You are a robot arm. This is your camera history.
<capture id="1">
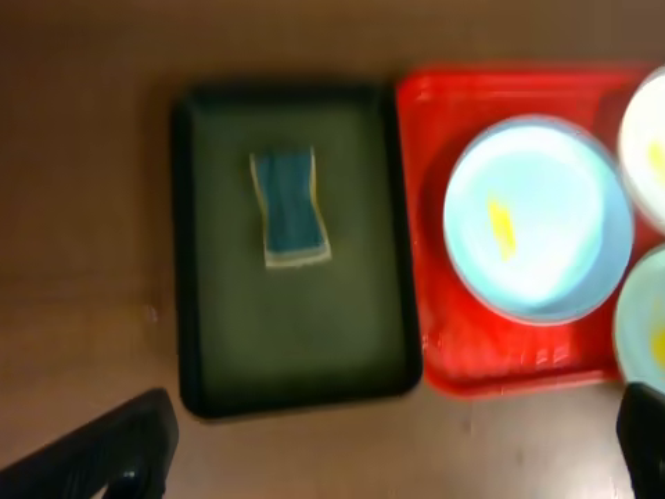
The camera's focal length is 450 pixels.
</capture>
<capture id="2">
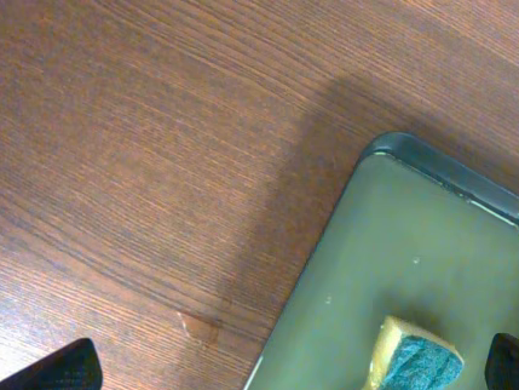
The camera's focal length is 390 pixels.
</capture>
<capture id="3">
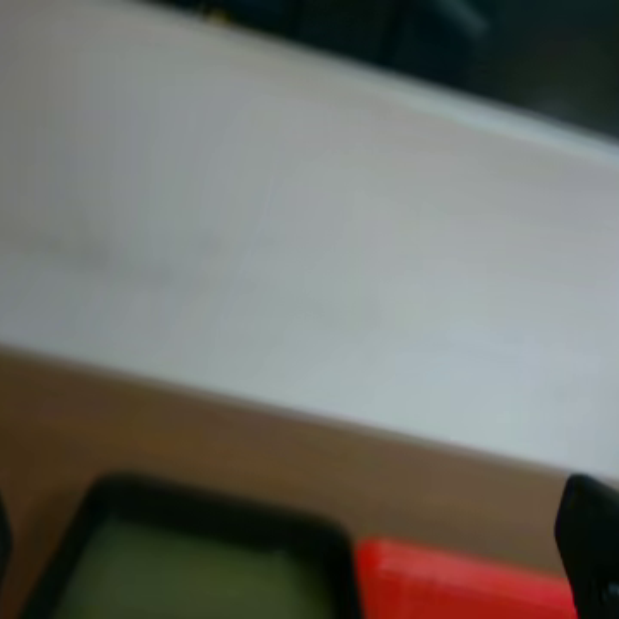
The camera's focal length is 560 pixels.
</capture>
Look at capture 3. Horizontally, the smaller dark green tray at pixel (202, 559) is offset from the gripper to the left.
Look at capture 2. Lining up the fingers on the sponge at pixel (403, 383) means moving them 70mm right and 137mm down.
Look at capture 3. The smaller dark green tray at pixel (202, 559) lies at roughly 391mm from the camera.
